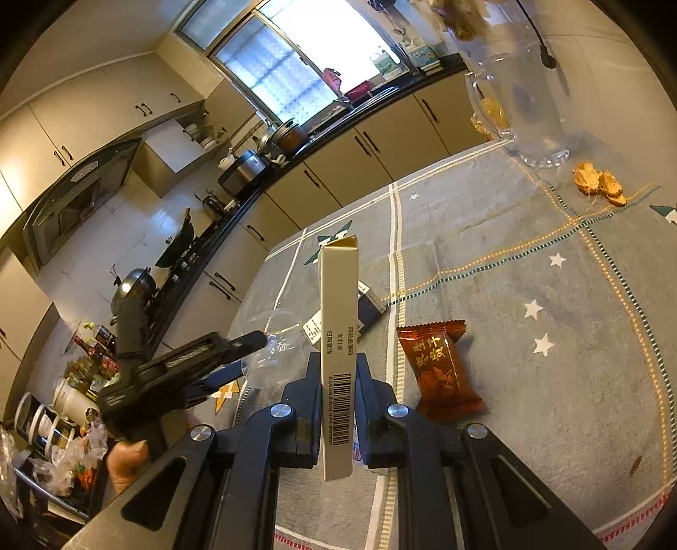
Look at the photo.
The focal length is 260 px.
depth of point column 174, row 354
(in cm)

16.6 centimeters

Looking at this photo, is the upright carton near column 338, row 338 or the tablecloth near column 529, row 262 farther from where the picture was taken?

the tablecloth

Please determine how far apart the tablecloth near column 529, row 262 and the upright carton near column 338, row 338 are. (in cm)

19.4 centimeters

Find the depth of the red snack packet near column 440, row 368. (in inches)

5.9 inches

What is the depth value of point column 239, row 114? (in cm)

161.0 centimeters

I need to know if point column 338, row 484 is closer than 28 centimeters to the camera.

yes

